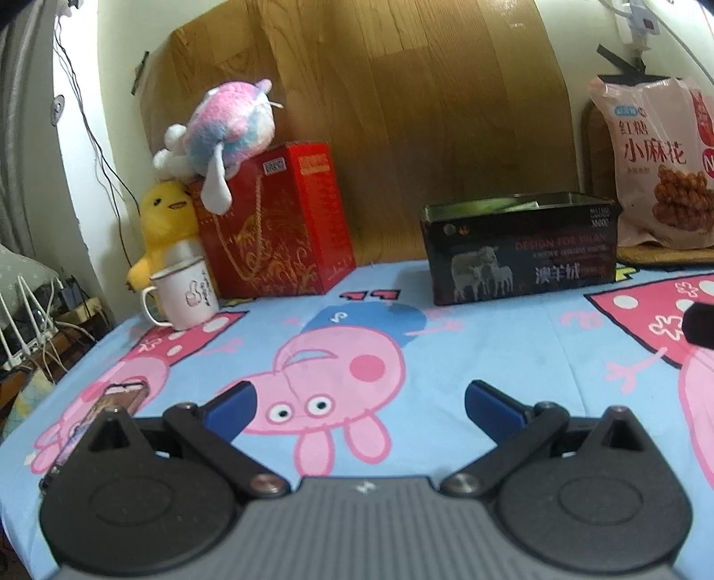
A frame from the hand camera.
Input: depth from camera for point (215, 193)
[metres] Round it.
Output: 0.37
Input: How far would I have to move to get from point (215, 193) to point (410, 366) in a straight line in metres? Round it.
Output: 0.32
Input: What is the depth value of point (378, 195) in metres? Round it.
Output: 0.47
